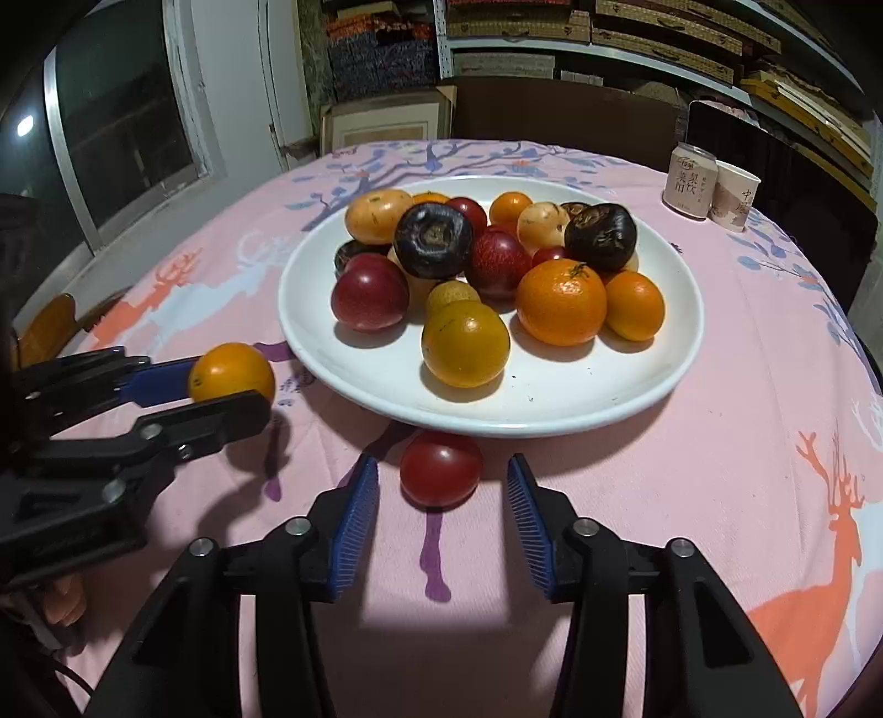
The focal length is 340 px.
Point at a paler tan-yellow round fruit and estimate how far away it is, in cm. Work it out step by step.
Position in the image: (464, 342)
Edge pixels: (421, 344), (510, 344)
Span in the image = 510 - 421 = 89 px
Actual span ~ 3.7 cm
Depth = focal length * actual span / span in the image = 340 * 3.7 / 89 = 14.1 cm
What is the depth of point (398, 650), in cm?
9.2
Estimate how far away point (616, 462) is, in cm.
13.3
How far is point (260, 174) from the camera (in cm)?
111.7
